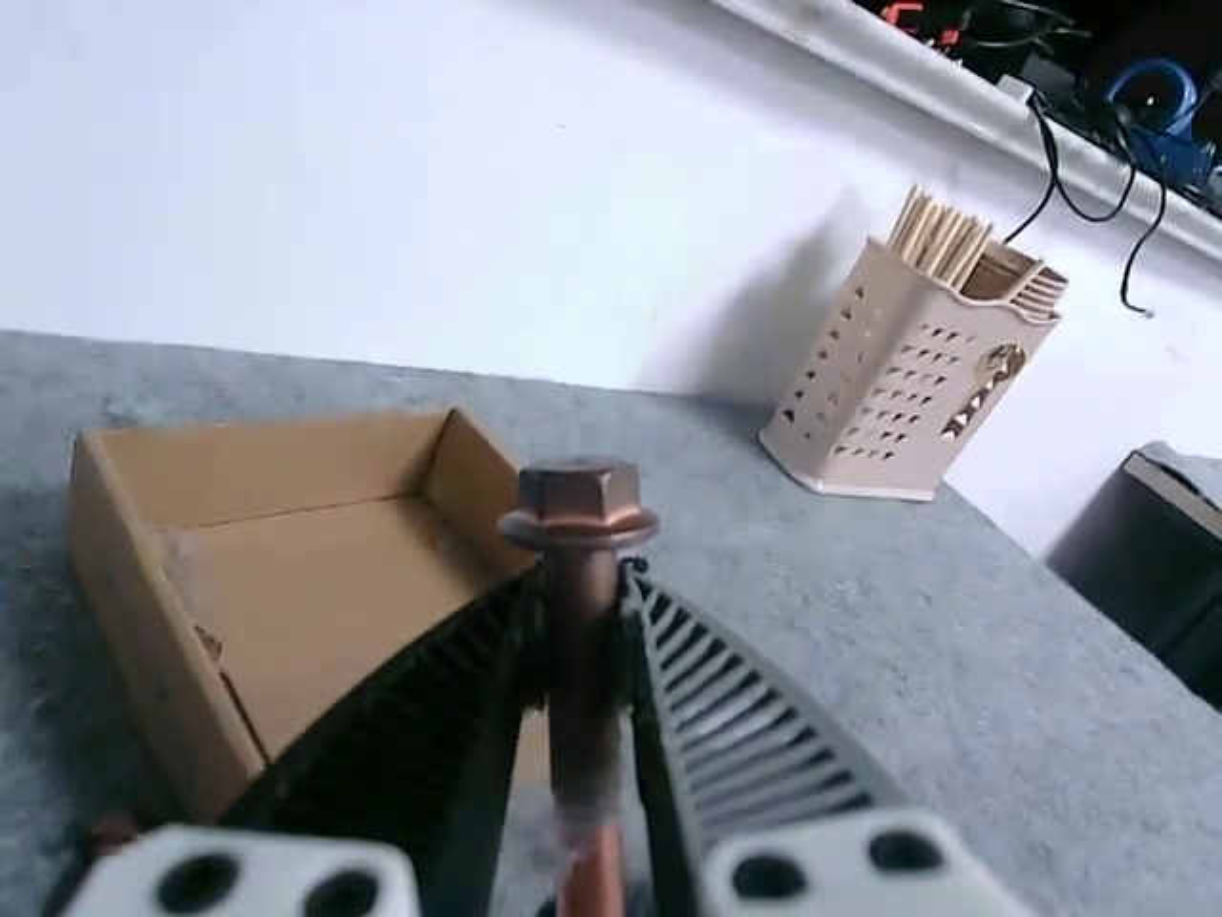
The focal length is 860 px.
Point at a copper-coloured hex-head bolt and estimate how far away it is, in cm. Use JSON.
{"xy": [577, 650], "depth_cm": 12.2}
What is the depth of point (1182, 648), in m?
1.19
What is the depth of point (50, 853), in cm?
22.0
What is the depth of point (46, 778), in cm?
23.6
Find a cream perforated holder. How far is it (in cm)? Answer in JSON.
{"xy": [915, 390], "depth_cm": 59.0}
